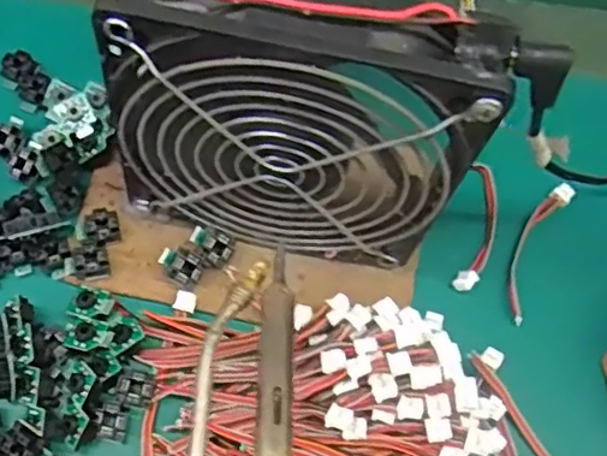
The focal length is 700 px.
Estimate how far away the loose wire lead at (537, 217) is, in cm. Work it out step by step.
Opposite edges: (571, 185), (513, 324)
Physical size ≈ 6.6 cm
Size in pixels = √((571 − 513)² + (324 − 185)²) = 151 px
Depth = focal length × physical size / size in pixels = 700 × 6.6 / 151 = 30.6 cm
